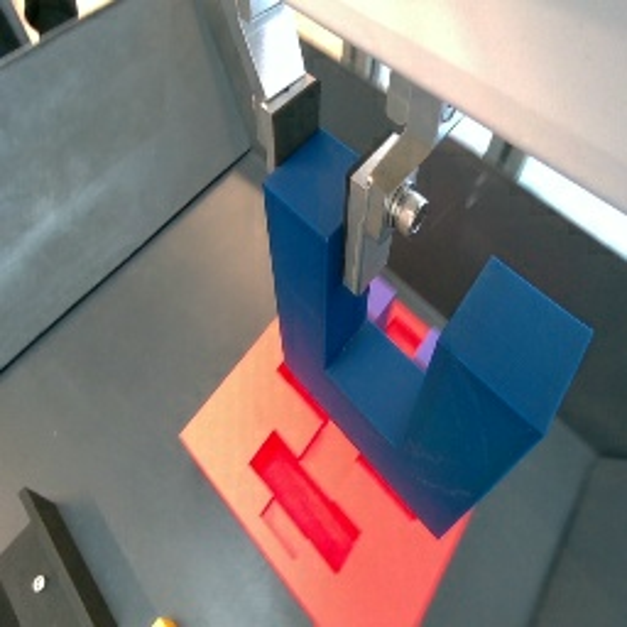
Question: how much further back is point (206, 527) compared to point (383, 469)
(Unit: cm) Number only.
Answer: 18.9

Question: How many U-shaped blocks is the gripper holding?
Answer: The gripper is holding one U-shaped block.

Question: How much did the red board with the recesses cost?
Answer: I can't tell the board's price from the photo.

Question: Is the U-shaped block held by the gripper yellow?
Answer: No, it's blue.

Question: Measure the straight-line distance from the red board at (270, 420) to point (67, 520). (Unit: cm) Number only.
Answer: 21.9

